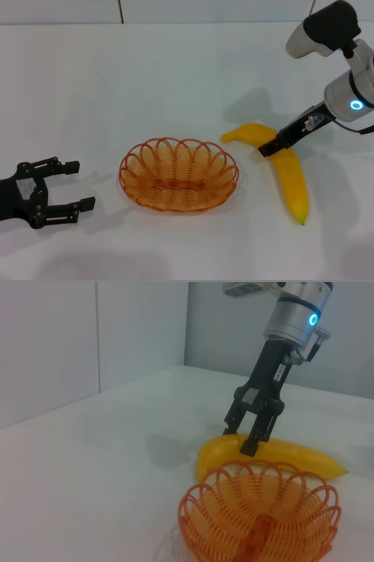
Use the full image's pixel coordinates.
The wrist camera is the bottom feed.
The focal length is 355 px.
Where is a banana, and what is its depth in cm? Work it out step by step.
Position in the image: (299, 453)
Opposite edges: (196, 458), (329, 456)
Apparent size = sqrt((329 - 196)**2 + (458 - 456)**2) = 133 px
Actual size ~ 17.5 cm
Distance = focal length * actual size / apparent size = 355 * 17.5 / 133 = 46.7 cm
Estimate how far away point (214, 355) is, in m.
1.046
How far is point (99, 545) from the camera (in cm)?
32.2
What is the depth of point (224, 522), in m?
0.339
